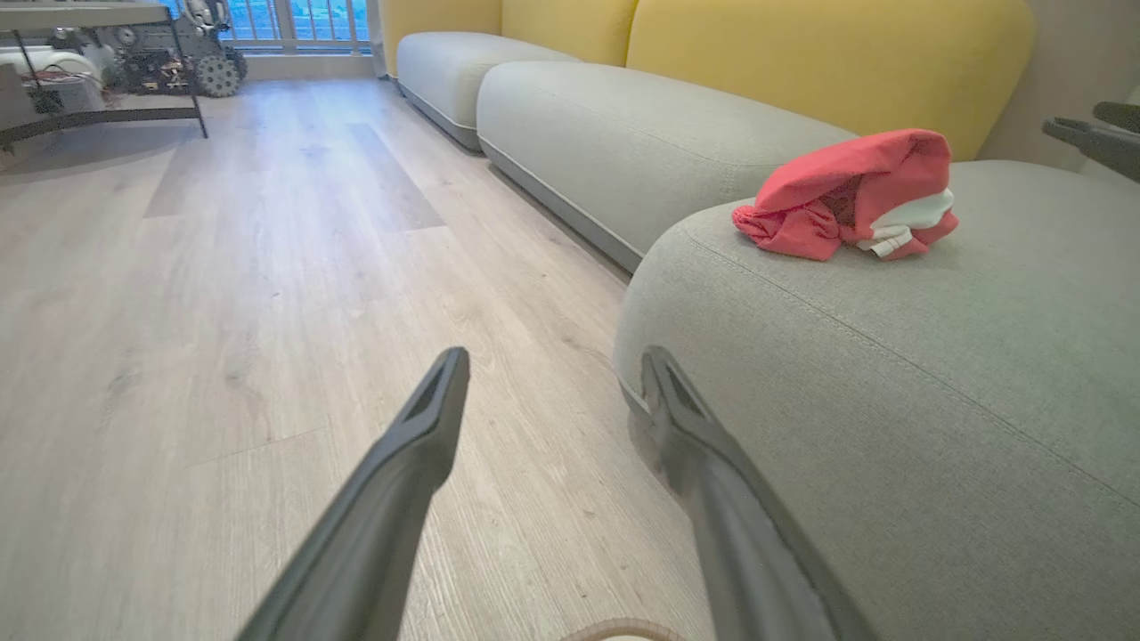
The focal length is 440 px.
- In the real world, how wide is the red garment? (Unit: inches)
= 3.7
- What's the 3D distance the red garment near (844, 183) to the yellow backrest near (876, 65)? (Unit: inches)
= 33.3
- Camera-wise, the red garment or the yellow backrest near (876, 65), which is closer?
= red garment
